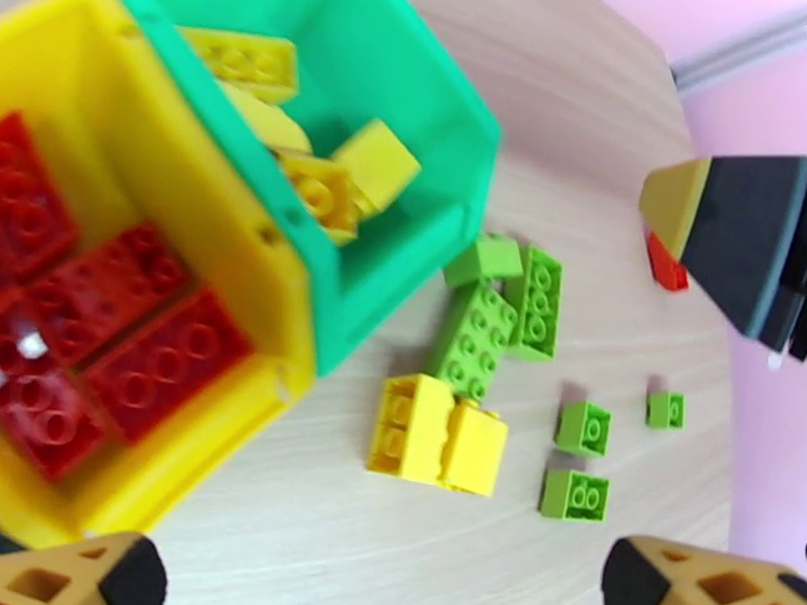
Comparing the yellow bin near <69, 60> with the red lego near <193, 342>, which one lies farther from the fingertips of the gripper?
The yellow bin

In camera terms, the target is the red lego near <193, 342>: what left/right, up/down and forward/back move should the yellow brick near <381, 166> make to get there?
Left: 7.2 cm, down: 8.0 cm, back: 4.6 cm

